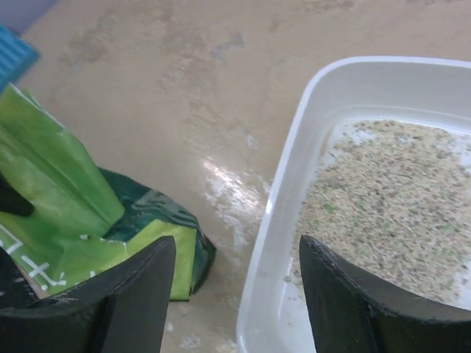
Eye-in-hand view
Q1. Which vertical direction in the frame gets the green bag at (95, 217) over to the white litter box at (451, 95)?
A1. up

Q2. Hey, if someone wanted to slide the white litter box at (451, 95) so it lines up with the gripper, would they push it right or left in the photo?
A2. left

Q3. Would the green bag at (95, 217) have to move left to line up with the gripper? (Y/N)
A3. N

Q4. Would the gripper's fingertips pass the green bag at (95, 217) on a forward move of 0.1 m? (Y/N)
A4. Y

